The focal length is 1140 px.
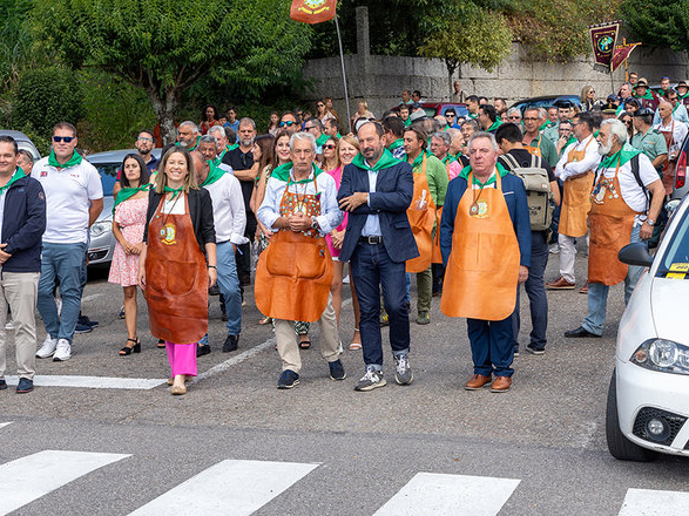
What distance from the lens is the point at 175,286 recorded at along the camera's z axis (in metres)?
8.43

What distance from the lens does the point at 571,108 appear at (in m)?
18.6

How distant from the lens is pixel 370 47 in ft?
107

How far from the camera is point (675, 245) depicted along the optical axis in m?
6.87

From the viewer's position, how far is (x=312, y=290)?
837 centimetres

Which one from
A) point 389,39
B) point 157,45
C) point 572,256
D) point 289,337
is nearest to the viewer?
point 289,337

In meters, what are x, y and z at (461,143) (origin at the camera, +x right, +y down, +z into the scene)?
(1.28, -1.25, 12.44)

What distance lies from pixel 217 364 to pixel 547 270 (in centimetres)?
605

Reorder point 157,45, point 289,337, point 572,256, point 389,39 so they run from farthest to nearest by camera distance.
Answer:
point 389,39 → point 157,45 → point 572,256 → point 289,337

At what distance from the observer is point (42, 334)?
11.3 m

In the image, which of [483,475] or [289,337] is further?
[289,337]

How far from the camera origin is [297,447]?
266 inches

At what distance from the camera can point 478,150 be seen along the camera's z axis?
801cm

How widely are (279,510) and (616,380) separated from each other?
6.48 feet

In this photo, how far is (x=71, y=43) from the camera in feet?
75.7

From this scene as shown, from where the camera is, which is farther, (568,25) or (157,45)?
(568,25)

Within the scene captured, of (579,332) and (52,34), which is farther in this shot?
(52,34)

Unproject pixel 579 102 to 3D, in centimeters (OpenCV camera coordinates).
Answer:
(503, -333, 2437)

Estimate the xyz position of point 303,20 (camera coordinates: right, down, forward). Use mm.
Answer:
(-739, -4274, 20492)

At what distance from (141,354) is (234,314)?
879 mm

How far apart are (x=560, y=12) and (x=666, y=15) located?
4511mm

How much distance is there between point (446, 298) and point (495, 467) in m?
2.02

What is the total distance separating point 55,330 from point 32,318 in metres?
1.59
